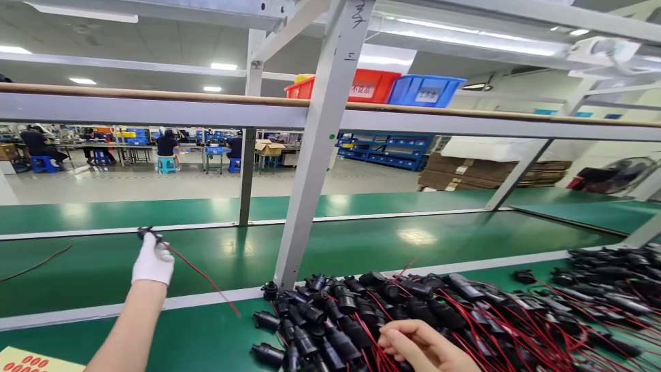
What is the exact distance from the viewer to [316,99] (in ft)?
1.235

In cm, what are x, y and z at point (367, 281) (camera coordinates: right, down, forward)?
(8.3, 29.6, 55.8)

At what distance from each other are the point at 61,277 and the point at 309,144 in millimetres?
859

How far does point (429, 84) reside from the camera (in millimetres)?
520

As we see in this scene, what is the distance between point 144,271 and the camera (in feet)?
0.851

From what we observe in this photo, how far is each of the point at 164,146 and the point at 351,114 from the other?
4299 millimetres

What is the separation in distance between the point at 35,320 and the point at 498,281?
1274 mm

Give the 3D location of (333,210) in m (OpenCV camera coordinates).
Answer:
(0.080, 0.981, 7.139)

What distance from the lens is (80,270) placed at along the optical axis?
0.400 m

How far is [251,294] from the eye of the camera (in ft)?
1.503

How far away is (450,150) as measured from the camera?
11.043ft

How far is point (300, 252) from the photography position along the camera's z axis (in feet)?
1.595

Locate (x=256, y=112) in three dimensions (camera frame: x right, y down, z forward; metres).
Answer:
(-0.126, -0.175, 0.389)

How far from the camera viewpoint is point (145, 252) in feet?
0.959

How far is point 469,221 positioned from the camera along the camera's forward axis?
6.132 ft

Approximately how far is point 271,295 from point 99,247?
2.079ft
